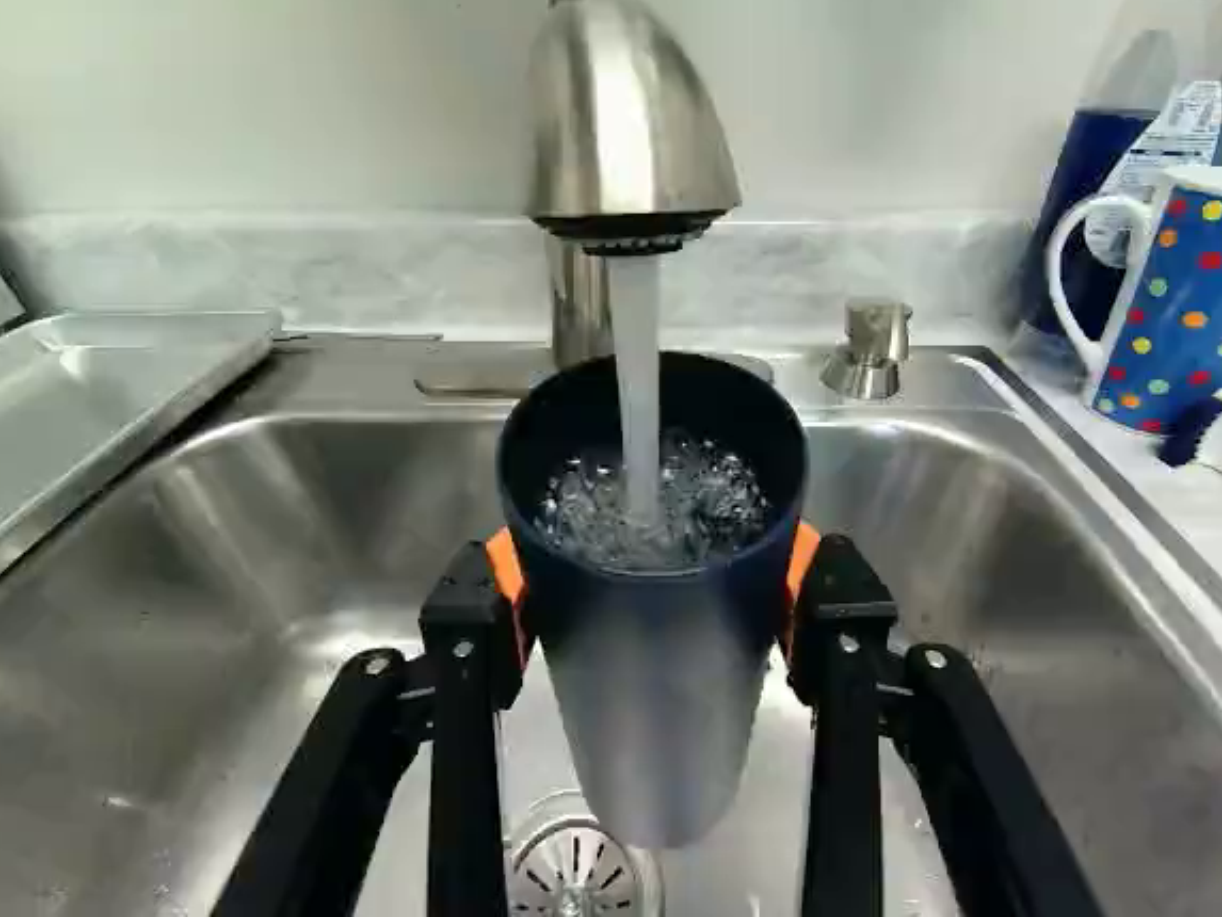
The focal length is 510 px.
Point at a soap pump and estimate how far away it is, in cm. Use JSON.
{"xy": [871, 346], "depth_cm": 33.9}
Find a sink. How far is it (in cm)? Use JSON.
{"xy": [314, 557], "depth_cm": 38.7}
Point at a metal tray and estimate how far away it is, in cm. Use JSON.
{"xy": [99, 408], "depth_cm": 35.9}
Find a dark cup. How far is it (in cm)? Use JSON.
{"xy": [651, 694], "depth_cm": 11.0}
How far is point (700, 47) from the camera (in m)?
0.35
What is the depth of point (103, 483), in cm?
27.9
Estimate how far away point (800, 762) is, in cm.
36.1
